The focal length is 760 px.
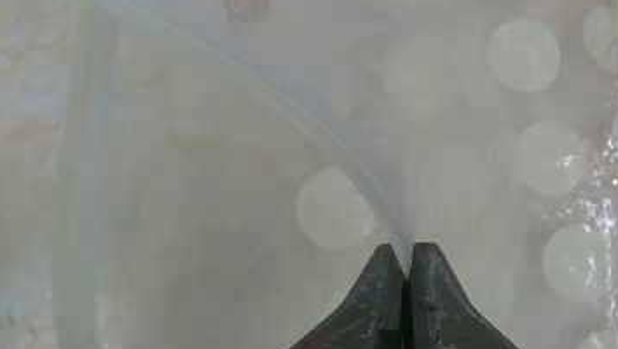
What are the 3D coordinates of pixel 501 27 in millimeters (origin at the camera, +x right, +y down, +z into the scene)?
(84, -64, 319)

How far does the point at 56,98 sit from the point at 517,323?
0.230m

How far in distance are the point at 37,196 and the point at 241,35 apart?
11.6 cm

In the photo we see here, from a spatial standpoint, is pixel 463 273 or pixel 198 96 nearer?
pixel 463 273

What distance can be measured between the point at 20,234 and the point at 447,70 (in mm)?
203

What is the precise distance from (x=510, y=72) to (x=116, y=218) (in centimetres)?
18.5

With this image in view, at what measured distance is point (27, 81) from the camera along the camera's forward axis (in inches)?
14.62

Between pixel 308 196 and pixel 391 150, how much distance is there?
41 mm

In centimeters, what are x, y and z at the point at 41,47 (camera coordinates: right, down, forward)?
(-12.2, -5.9, 37.3)

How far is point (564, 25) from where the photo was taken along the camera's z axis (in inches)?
12.35

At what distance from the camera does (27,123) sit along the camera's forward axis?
36.7 cm

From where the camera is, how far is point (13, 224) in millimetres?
360

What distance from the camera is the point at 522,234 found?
30.3 cm

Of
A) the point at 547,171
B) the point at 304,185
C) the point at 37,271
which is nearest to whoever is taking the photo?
the point at 547,171

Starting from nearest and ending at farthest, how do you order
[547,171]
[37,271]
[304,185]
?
[547,171] < [304,185] < [37,271]

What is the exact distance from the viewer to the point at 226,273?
0.333m

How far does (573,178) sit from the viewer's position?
0.987 ft

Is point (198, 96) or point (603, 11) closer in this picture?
point (603, 11)

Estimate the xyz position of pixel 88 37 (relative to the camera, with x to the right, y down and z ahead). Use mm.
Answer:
(-100, -64, 368)

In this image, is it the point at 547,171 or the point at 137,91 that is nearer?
the point at 547,171

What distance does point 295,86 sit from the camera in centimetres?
33.9

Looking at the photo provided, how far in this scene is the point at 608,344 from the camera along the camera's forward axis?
28.8cm

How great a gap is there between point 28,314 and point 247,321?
0.320ft
